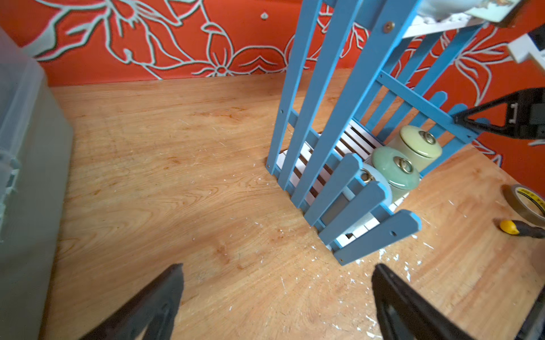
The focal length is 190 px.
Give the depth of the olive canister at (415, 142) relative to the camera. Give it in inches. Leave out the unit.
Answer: 13.4
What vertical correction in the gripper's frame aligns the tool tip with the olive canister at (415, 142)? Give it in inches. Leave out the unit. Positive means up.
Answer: -1.3
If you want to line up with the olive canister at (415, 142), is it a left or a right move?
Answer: right
